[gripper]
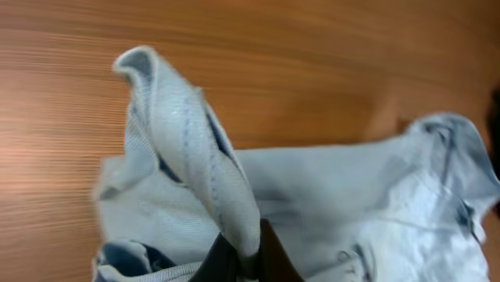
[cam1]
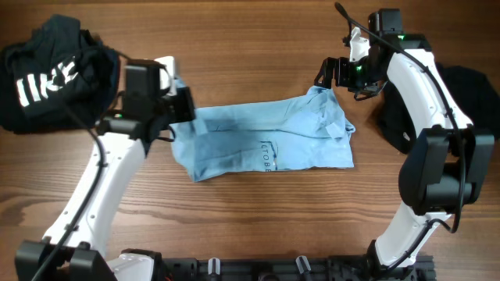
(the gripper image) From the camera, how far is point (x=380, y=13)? 37.0 centimetres
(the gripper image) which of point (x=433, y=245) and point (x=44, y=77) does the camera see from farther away point (x=433, y=245)
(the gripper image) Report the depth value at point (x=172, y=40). 25.5 centimetres
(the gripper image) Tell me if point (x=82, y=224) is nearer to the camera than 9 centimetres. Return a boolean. false
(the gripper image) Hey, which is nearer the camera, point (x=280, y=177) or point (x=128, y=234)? point (x=128, y=234)
